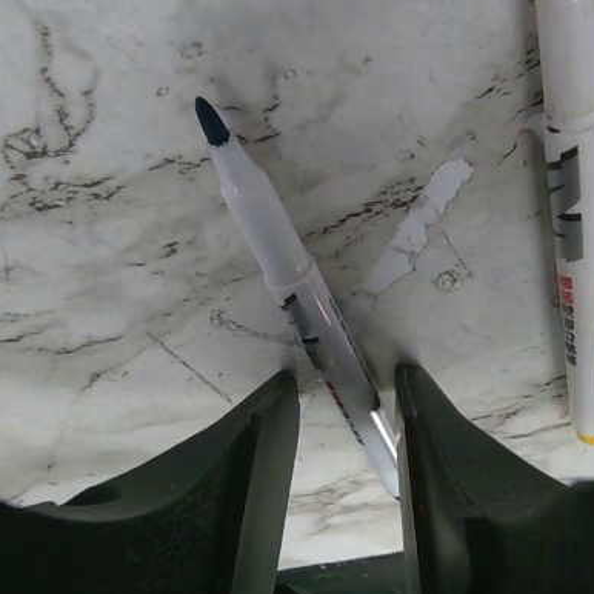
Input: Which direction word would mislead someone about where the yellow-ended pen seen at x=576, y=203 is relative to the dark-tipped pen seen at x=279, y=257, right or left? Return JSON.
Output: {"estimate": "left"}
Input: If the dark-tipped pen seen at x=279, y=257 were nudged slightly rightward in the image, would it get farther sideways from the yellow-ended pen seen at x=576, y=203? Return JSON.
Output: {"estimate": "no"}
